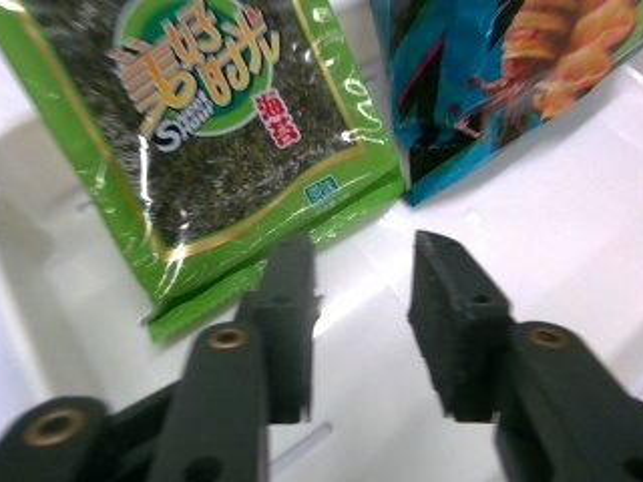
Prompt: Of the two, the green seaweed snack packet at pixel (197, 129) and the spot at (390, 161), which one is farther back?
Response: The spot at (390, 161).

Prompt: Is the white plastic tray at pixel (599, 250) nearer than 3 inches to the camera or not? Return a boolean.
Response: False

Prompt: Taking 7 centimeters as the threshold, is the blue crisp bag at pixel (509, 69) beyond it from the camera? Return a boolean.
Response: True

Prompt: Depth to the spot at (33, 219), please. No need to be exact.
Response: 16 centimeters.

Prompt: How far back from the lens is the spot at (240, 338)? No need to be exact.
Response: 7 centimeters.

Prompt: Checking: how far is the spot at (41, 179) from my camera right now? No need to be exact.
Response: 16 centimeters.

